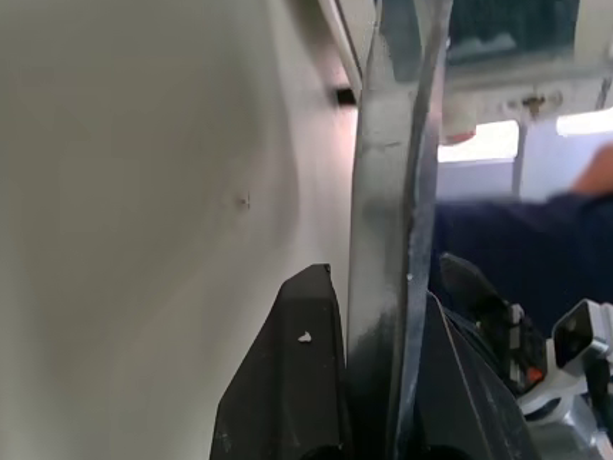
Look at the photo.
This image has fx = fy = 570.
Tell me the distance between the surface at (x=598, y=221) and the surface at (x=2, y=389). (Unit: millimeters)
That's roughly 959 millimeters.

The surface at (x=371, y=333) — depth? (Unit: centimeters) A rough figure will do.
The depth is 7 centimeters.

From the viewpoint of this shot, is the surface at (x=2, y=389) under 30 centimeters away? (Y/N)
Y

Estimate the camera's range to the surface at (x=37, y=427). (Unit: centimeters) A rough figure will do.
The surface at (x=37, y=427) sits about 12 centimeters away.

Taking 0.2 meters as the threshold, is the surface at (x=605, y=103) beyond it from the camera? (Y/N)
Y

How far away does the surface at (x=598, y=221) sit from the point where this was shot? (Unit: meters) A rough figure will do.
0.91 meters, roughly.

